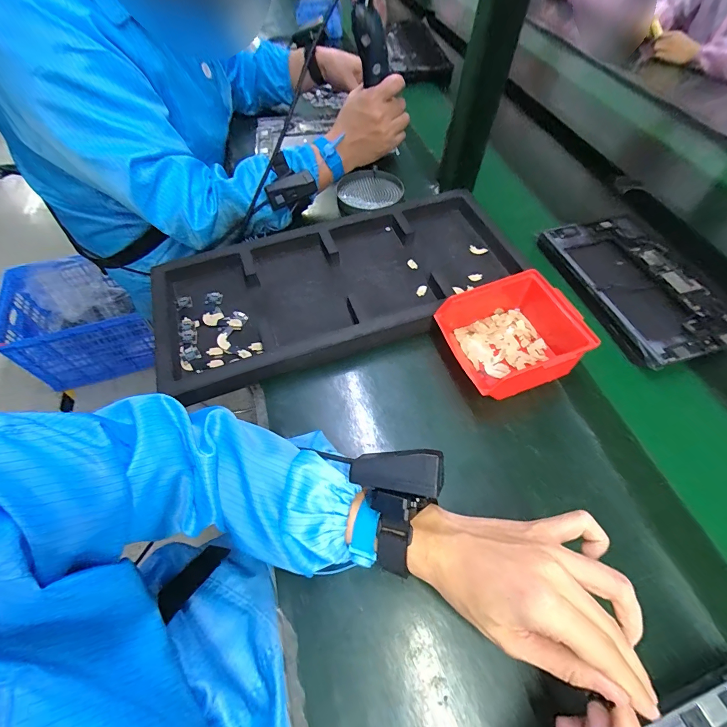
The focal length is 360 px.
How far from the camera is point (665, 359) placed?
41.9cm

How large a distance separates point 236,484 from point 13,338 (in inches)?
47.16

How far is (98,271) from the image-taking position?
1237 mm

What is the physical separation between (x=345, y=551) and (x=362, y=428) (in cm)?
13.5

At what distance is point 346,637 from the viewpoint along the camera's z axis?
29.3 centimetres

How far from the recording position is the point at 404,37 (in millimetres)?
894

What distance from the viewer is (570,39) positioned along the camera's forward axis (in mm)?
1421

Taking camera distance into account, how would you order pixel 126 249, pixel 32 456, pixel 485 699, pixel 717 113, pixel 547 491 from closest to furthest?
pixel 32 456 → pixel 485 699 → pixel 547 491 → pixel 126 249 → pixel 717 113

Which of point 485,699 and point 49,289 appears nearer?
point 485,699

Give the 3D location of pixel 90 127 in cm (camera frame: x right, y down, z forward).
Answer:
(-33.4, -28.9, 44.4)

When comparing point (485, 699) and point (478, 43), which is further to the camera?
point (478, 43)

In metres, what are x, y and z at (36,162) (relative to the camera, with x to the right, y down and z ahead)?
(-0.475, -0.292, 0.526)

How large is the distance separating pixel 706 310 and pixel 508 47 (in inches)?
16.08

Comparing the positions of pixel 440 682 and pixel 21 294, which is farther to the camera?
pixel 21 294

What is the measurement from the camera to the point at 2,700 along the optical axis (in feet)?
0.574

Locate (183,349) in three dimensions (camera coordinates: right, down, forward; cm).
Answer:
(-22.2, -1.8, 44.4)

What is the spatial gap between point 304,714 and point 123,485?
0.712 feet

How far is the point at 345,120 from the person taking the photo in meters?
0.512

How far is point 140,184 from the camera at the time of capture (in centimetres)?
47.4

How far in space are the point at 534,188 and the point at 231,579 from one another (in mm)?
706

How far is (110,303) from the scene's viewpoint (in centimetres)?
125.0

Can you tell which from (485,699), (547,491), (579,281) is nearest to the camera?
(485,699)

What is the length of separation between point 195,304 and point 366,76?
37.8cm
